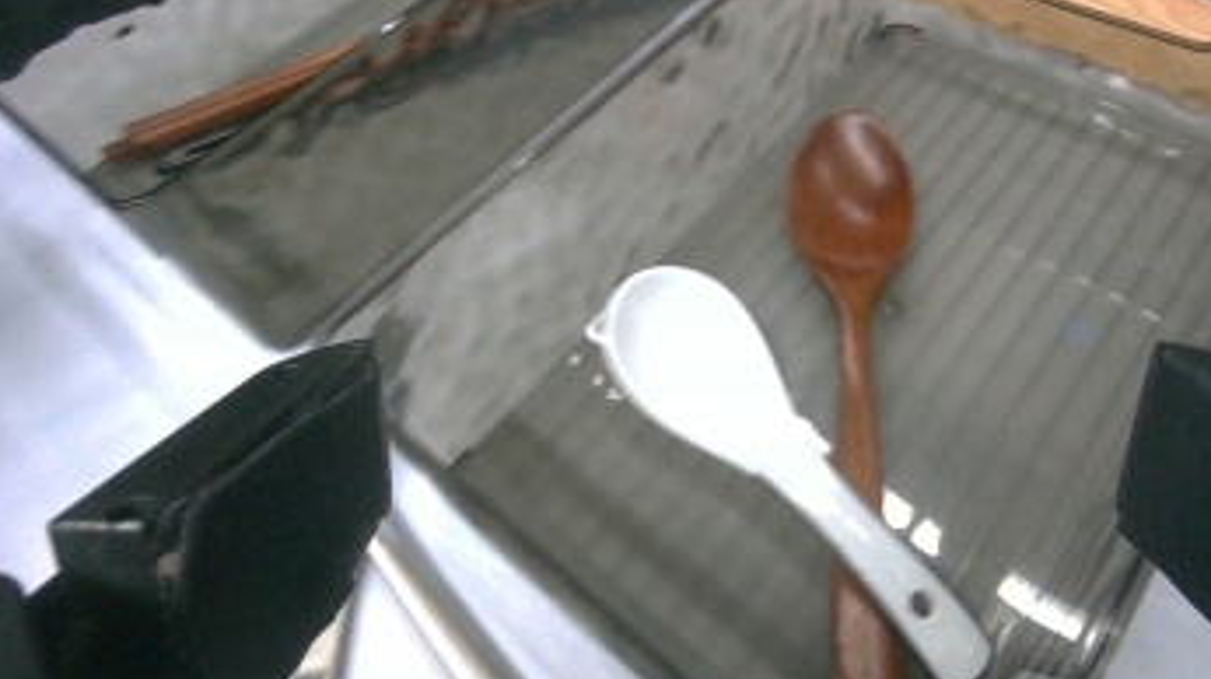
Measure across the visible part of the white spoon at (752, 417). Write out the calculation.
True size ~ 13.2 cm
Edges: (622, 287), (988, 654)
Size in the image = sqrt((988 - 622)**2 + (654 - 287)**2) = 518 px
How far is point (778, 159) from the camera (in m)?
0.279
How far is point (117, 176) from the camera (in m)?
0.305
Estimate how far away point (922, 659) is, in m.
0.176
